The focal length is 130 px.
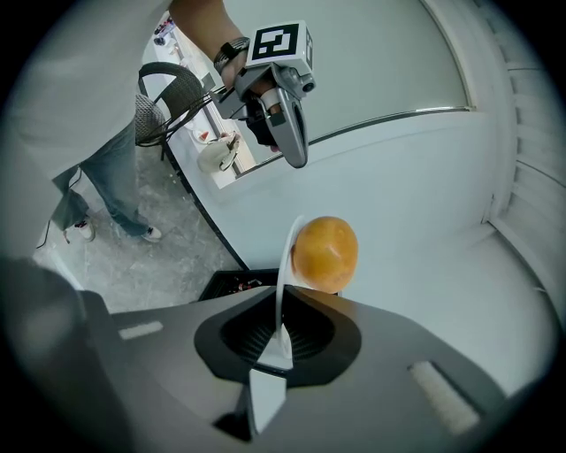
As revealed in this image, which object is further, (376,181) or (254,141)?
(254,141)

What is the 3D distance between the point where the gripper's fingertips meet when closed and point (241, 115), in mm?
217

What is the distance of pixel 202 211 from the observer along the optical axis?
1135 millimetres

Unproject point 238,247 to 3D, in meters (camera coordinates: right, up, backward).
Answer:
(-0.440, -0.229, -1.260)

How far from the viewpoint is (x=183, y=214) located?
0.983 m

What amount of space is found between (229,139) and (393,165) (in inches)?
42.64

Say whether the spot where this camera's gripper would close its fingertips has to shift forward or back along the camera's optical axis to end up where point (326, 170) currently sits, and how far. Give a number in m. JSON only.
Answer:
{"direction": "forward", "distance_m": 0.609}

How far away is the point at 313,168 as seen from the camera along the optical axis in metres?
0.728

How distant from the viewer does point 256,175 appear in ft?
2.707

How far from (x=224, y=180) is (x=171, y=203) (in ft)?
1.605

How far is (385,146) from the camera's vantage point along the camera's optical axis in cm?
55.8

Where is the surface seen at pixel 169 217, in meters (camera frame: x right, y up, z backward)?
(-0.895, 0.053, -0.861)

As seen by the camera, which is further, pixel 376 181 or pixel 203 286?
pixel 203 286

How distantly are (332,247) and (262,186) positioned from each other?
81.3 centimetres

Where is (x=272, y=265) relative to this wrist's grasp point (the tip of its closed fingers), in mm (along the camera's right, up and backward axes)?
(-96, -363, -1178)

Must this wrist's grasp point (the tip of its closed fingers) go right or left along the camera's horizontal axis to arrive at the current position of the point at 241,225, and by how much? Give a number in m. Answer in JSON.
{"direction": "left", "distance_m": 0.341}

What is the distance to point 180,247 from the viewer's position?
2.957 ft

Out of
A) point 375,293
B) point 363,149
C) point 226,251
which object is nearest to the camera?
point 363,149

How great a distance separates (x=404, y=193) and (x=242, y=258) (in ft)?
4.857

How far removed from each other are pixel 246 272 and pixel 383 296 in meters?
1.029

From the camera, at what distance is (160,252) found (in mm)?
741

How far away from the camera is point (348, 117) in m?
0.670

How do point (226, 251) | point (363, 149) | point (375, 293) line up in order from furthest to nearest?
point (226, 251) → point (375, 293) → point (363, 149)

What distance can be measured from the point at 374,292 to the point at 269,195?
1.033 meters

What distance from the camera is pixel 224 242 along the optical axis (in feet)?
4.242

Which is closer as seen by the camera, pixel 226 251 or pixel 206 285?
pixel 206 285

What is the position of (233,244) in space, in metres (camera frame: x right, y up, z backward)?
(-0.483, -0.203, -1.254)
